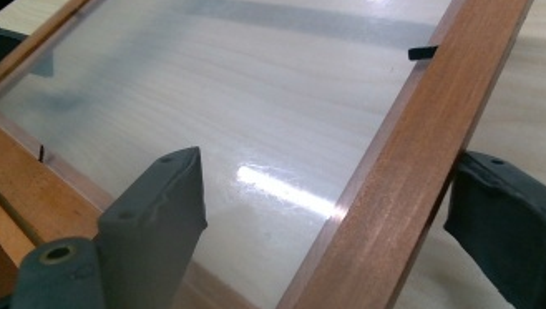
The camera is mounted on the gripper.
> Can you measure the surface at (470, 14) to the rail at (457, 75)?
0.9 inches
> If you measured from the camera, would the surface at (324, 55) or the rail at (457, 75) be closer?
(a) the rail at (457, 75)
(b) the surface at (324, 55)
a
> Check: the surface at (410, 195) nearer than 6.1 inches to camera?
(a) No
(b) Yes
b
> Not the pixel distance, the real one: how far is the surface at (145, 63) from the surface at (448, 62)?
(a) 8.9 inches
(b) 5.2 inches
a
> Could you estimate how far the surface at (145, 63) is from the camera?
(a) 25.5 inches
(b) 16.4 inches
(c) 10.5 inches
c
